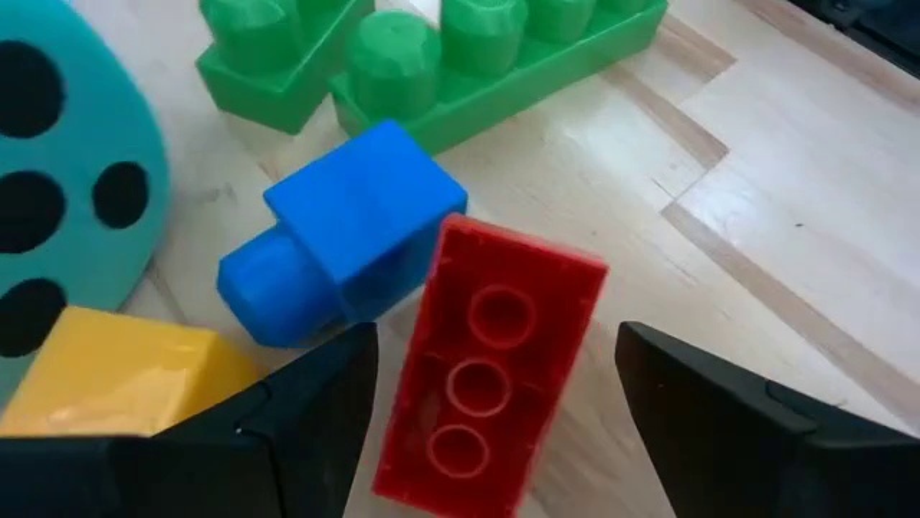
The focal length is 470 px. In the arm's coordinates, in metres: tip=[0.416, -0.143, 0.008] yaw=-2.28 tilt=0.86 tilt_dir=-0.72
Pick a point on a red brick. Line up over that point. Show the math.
Red brick: pixel (489, 376)
Going straight down, the gripper lands at: (505, 344)
Error right in the picture: about -0.004 m
Error up in the picture: about -0.010 m
Picture right, in the arm's axes = (cos(yaw), sin(yaw)) = (cos(-2.28), sin(-2.28)) = (-0.651, -0.759)
Picture up, in the arm's axes = (-sin(yaw), cos(yaw)) = (0.759, -0.651)
Move = error right * picture right + error up * picture up = -0.004 * (-0.651, -0.759) + (-0.010) * (0.759, -0.651) = (-0.005, 0.010) m
New position = tip + move = (0.416, -0.143) + (-0.005, 0.010) = (0.411, -0.133) m
Length of the move = sqrt((-0.005)^2 + 0.010^2) = 0.011 m
Lined up to begin with (within 0.02 m)? 0.011 < 0.02, so yes
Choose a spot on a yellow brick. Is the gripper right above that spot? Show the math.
Yellow brick: pixel (108, 376)
Going straight down, the gripper lands at: (505, 344)
Error right in the picture: about -0.077 m
Error up in the picture: about -0.013 m
Picture right, in the arm's axes = (cos(yaw), sin(yaw)) = (cos(-2.28), sin(-2.28)) = (-0.651, -0.759)
Picture up, in the arm's axes = (-sin(yaw), cos(yaw)) = (0.759, -0.651)
Move = error right * picture right + error up * picture up = -0.077 * (-0.651, -0.759) + (-0.013) * (0.759, -0.651) = (0.040, 0.067) m
New position = tip + move = (0.416, -0.143) + (0.040, 0.067) = (0.456, -0.076) m
Length of the move = sqrt(0.040^2 + 0.067^2) = 0.078 m
Lined up (within 0.02 m)? 0.078 >= 0.02, so no
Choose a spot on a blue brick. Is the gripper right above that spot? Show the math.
Blue brick: pixel (347, 238)
Going straight down, the gripper lands at: (505, 344)
Error right in the picture: about -0.036 m
Error up in the picture: about 0.019 m
Picture right, in the arm's axes = (cos(yaw), sin(yaw)) = (cos(-2.28), sin(-2.28)) = (-0.651, -0.759)
Picture up, in the arm's axes = (-sin(yaw), cos(yaw)) = (0.759, -0.651)
Move = error right * picture right + error up * picture up = -0.036 * (-0.651, -0.759) + 0.019 * (0.759, -0.651) = (0.038, 0.015) m
New position = tip + move = (0.416, -0.143) + (0.038, 0.015) = (0.454, -0.128) m
Length of the move = sqrt(0.038^2 + 0.015^2) = 0.041 m
Lined up (within 0.02 m)? 0.041 >= 0.02, so no
